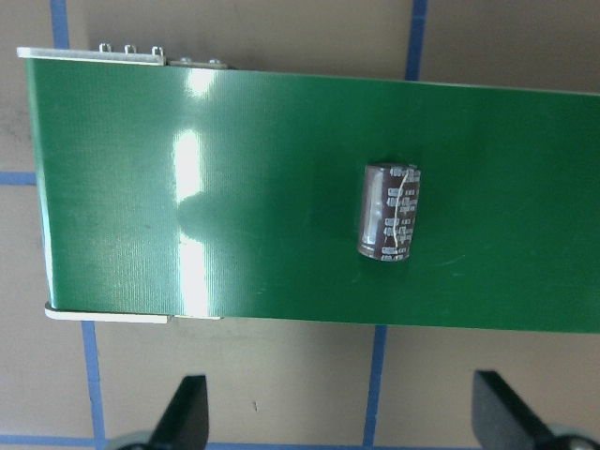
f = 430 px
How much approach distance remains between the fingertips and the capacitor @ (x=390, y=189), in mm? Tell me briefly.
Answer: To be level with the capacitor @ (x=390, y=189), the gripper must still advance 87 millimetres.
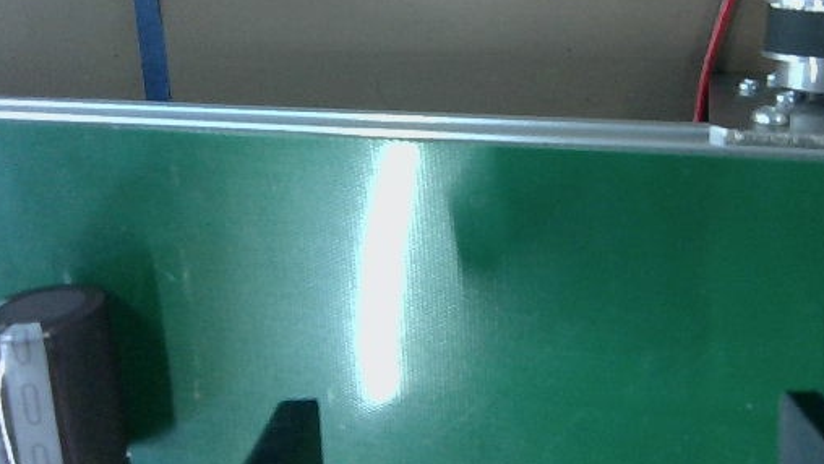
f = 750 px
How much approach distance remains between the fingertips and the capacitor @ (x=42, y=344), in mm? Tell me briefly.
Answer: To be level with the capacitor @ (x=42, y=344), the gripper must still advance 19 millimetres.
